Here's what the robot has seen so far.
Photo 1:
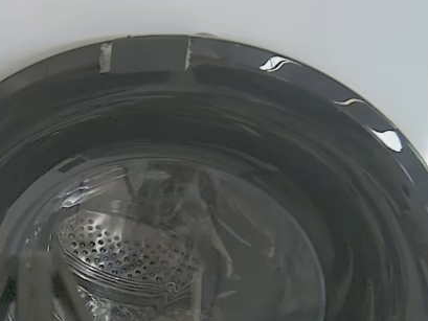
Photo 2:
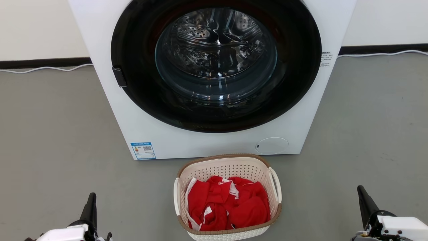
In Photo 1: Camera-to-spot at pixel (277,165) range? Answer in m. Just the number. 0.477
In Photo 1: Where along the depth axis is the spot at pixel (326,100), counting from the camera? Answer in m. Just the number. 0.434
